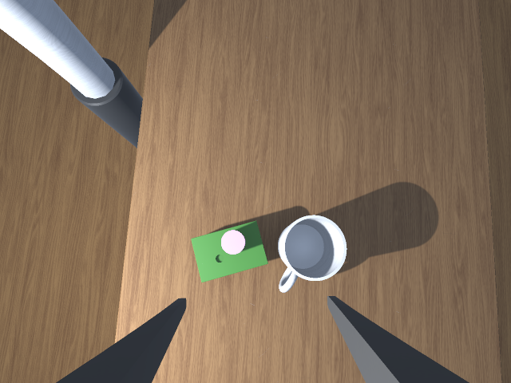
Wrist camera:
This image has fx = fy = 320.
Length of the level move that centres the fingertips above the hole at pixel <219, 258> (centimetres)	4.9
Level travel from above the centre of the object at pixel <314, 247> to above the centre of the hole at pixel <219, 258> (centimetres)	13.1
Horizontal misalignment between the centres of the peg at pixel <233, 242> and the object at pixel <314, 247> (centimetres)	10.8
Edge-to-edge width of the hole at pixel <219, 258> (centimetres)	1.2
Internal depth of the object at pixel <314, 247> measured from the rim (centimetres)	10.2
